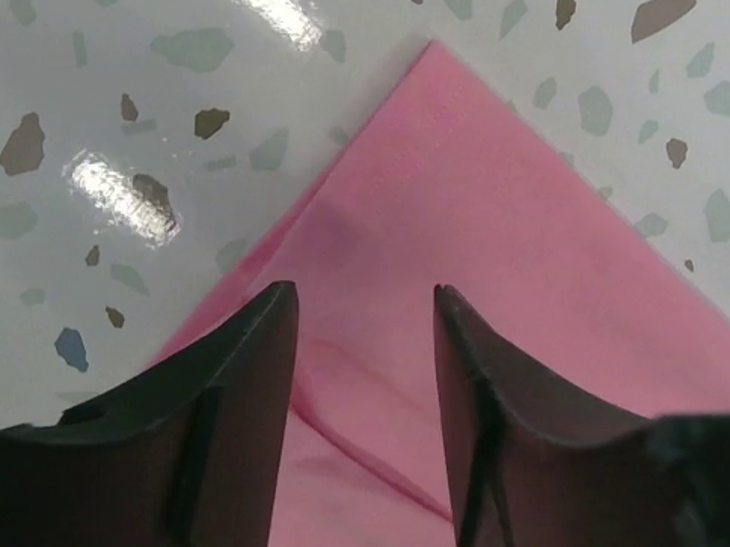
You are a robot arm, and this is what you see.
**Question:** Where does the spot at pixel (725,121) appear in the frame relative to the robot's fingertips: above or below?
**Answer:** In the frame, the spot at pixel (725,121) is above the robot's fingertips.

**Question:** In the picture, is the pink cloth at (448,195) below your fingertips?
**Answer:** No.

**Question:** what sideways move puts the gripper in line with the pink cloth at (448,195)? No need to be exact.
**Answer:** Close to 3 centimetres right.

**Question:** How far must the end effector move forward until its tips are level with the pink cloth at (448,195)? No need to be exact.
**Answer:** 6 centimetres in the pointing direction.

